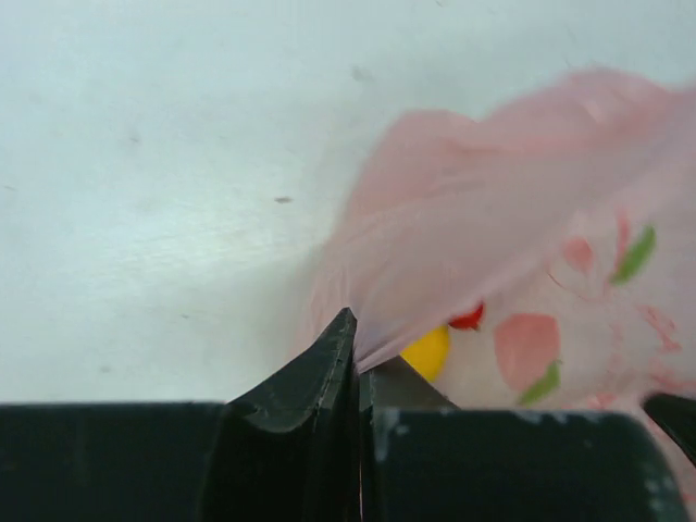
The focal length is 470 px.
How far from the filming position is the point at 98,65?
0.378 metres

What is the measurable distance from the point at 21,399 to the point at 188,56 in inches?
11.71

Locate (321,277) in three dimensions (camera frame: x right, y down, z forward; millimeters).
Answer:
(-22, 15, 406)

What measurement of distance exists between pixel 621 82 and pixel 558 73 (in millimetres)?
67

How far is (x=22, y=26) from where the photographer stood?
1.211 ft

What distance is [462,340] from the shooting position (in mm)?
418

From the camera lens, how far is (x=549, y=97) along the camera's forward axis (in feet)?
1.443

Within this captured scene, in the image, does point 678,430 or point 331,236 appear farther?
point 331,236

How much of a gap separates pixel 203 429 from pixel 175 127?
39.3 cm

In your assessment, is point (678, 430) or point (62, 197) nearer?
point (678, 430)

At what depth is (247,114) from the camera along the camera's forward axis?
1.301ft

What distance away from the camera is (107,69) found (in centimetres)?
37.9

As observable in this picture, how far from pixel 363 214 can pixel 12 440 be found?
1.261 feet

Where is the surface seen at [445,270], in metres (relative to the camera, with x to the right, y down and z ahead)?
(0.085, 0.008, 0.403)

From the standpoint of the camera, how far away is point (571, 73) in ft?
1.461

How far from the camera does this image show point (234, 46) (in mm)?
395
